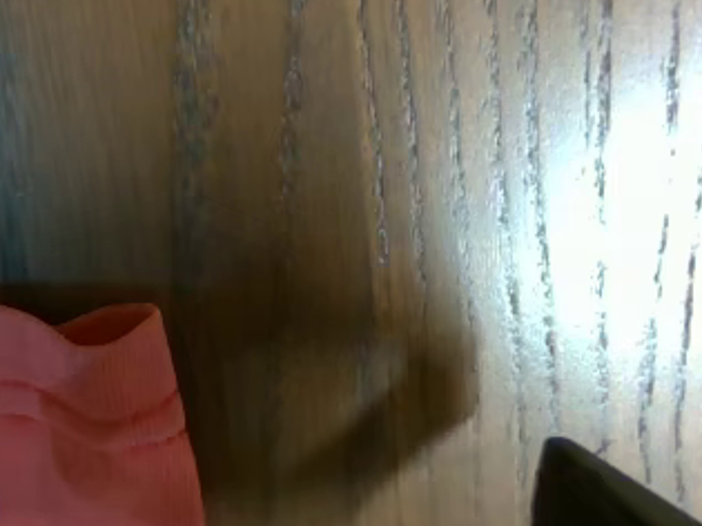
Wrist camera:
- Where along the depth axis is the spot at pixel (32, 163), counting from the camera (millimetres)?
- 94 millimeters
- Where along the depth axis is the spot at pixel (553, 114), counting from the camera (millimetres)?
- 99 millimeters
- Where along the depth axis is the spot at pixel (484, 65), counting from the camera (millimetres)?
- 96 millimeters
- Where along the depth axis is the spot at pixel (431, 520), counting from the camera (millimetres)?
- 119 millimeters
- Where along the depth axis is the spot at pixel (315, 451), counting from the camera (millimetres)?
- 113 millimeters
- Where along the depth axis is the spot at pixel (478, 493), counting from the camera (millimetres)?
- 118 millimeters
- From the spot at pixel (52, 188), how far is the spot at pixel (478, 493) (millimetres)?
- 80 millimeters
